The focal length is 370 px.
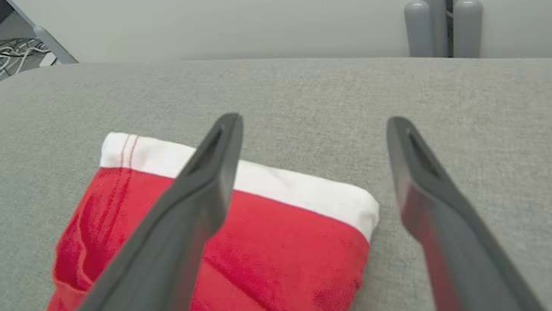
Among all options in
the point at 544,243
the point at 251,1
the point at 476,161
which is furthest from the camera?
the point at 251,1

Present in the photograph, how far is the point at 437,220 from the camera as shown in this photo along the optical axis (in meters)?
0.073

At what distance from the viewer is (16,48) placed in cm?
161.6

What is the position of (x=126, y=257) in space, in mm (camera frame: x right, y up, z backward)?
(-26, -17, -70)

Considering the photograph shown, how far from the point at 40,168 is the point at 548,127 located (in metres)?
0.409

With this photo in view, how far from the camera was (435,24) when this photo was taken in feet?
1.695

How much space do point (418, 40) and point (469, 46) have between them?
0.076m

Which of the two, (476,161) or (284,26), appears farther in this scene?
(284,26)

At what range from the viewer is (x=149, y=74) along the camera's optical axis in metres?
0.420

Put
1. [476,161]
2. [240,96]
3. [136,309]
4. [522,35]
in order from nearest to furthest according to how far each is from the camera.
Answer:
[136,309]
[476,161]
[240,96]
[522,35]

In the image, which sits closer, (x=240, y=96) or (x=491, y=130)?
(x=491, y=130)

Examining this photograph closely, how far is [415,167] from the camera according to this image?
84 millimetres

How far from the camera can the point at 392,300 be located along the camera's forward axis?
18.1cm

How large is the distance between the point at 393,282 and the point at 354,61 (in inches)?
7.90

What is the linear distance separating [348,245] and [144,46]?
83.8cm

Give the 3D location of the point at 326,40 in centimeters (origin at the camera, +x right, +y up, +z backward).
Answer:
(8.8, 20.4, -62.9)

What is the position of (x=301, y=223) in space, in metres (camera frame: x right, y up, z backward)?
(0.012, -0.031, -0.177)

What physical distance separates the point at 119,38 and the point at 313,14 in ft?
1.728

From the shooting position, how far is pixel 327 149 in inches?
9.91

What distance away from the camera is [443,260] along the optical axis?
0.068 meters

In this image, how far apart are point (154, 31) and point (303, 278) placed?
0.768 m

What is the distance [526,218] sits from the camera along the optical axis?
178 mm

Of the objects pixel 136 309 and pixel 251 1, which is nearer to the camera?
pixel 136 309
